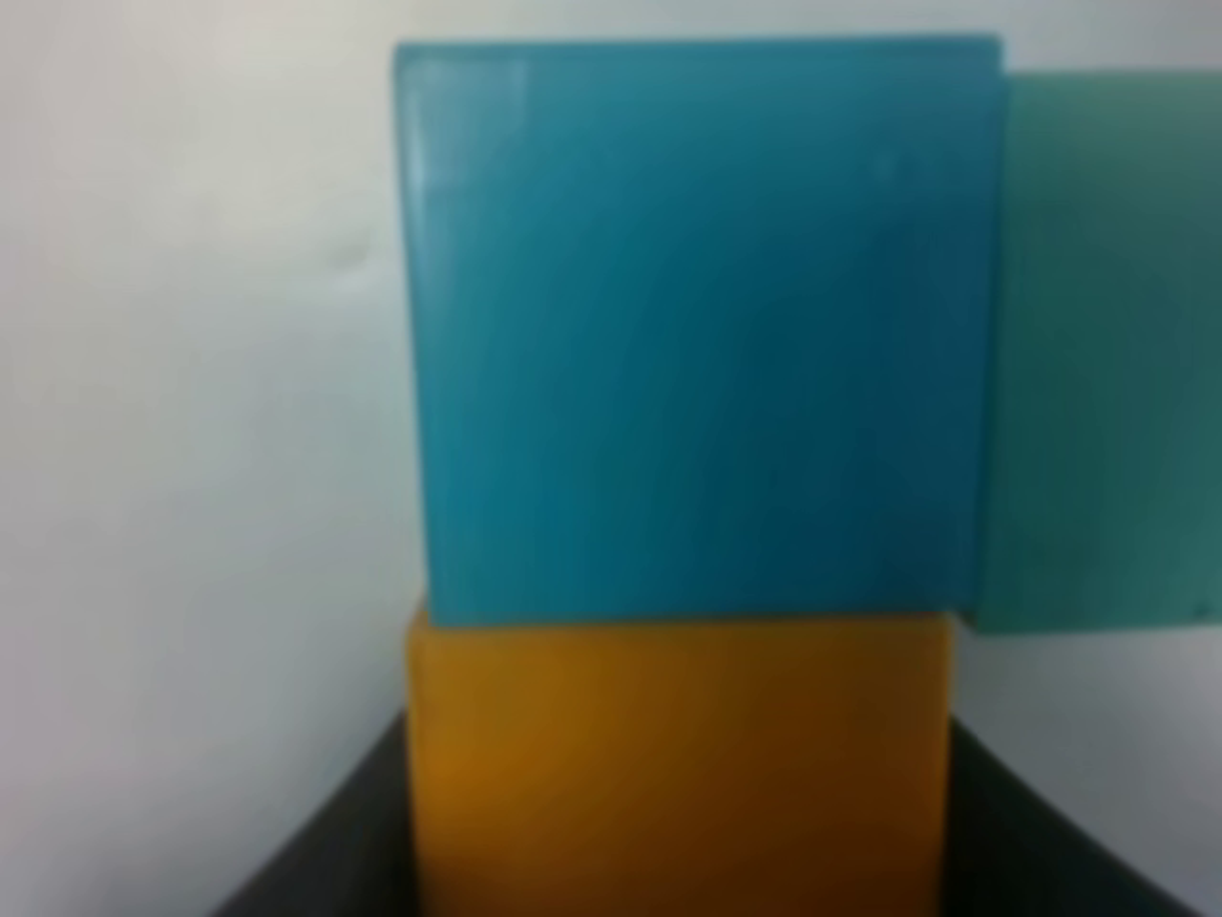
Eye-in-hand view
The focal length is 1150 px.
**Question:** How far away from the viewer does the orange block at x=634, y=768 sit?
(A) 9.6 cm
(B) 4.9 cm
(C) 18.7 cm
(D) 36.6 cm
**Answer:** (A) 9.6 cm

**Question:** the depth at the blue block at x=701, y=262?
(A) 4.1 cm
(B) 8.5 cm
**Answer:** (B) 8.5 cm

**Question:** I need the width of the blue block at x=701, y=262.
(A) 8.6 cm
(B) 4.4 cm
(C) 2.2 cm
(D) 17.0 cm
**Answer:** (B) 4.4 cm

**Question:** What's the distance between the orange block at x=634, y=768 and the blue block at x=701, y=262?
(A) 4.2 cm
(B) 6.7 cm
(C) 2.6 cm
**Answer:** (A) 4.2 cm

